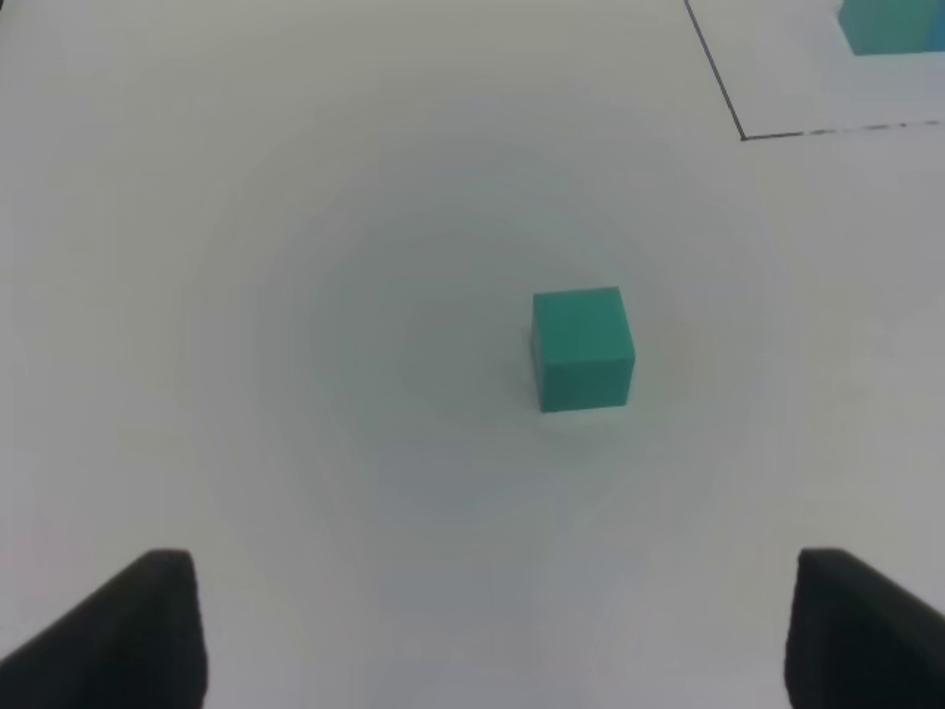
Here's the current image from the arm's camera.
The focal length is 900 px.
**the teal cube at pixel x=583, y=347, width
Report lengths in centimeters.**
Approx. 4.3 cm

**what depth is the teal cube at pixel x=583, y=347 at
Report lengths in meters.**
Approx. 0.394 m

